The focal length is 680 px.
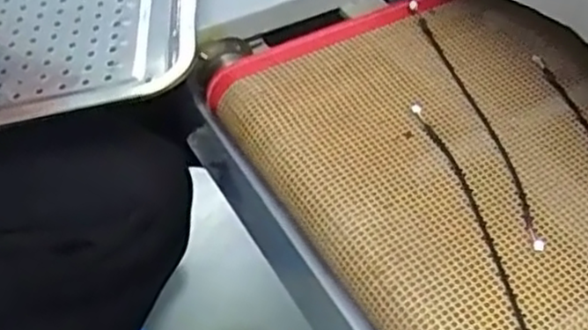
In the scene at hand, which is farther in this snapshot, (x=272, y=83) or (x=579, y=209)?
(x=272, y=83)

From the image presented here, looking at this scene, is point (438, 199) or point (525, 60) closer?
point (438, 199)

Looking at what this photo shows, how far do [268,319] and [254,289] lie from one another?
68 millimetres

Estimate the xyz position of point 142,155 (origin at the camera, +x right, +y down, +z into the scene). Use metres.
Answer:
(-0.130, -0.007, 0.630)

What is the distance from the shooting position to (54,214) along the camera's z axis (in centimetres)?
59.1

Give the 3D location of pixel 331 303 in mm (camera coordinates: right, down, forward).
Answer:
(29, 109, 528)

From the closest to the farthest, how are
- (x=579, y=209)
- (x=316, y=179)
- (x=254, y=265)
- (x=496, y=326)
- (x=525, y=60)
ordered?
(x=496, y=326)
(x=579, y=209)
(x=316, y=179)
(x=525, y=60)
(x=254, y=265)

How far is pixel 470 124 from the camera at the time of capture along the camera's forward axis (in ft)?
1.78

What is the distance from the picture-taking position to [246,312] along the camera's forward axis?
1133mm

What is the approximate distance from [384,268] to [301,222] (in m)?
0.09

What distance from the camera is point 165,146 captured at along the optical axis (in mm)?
658

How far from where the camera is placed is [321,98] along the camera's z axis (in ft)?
1.91

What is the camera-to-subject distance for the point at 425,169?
0.52 metres

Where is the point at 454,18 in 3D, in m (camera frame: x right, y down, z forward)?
(0.150, -0.136, 0.631)

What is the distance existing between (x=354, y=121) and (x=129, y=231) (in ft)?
0.69

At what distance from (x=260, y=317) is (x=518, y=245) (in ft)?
2.35

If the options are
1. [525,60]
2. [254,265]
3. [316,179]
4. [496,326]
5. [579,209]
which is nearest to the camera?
[496,326]

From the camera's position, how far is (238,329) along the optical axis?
1110 millimetres

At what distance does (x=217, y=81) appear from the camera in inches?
23.75

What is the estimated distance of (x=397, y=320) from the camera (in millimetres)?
443

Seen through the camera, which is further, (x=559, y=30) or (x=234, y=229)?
(x=234, y=229)

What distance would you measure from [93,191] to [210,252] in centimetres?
65.8
